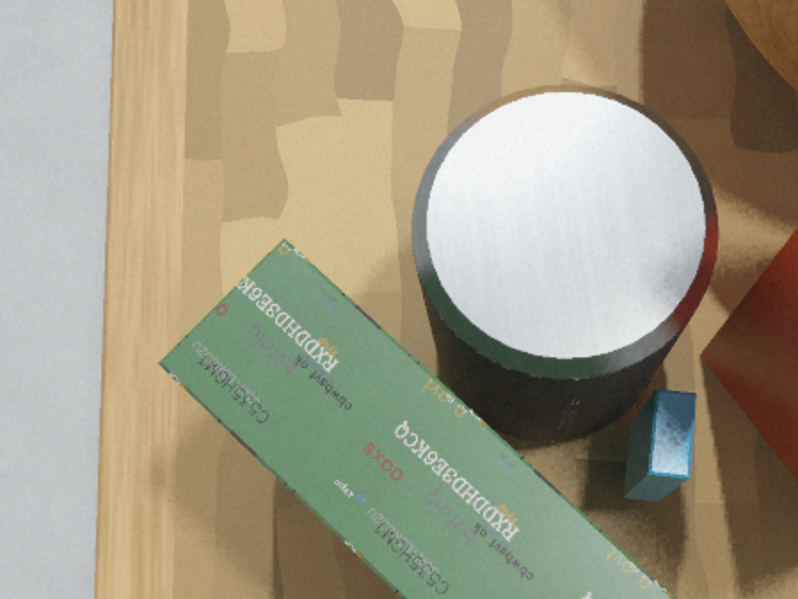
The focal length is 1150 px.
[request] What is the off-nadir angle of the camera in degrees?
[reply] 16°
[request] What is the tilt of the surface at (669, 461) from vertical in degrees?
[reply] 90°
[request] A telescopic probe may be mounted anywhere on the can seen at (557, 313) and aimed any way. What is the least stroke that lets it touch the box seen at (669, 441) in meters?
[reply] 0.004 m
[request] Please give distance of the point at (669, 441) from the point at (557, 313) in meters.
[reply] 0.060 m
